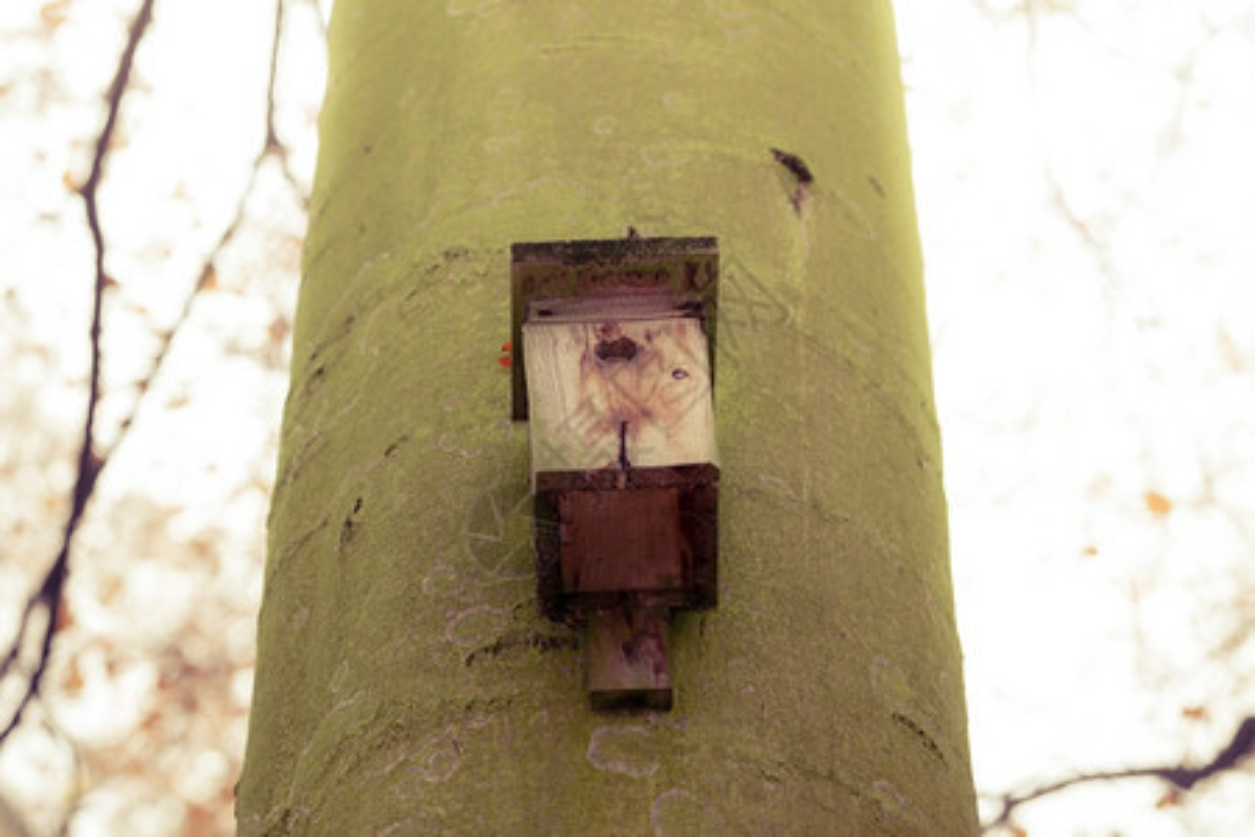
What's the actual width across the birdhouse at column 620, row 445? In cm, please. roughly 14 cm
I want to know how far the birdhouse at column 620, row 445 is from the camera. In cm, please. roughly 207 cm
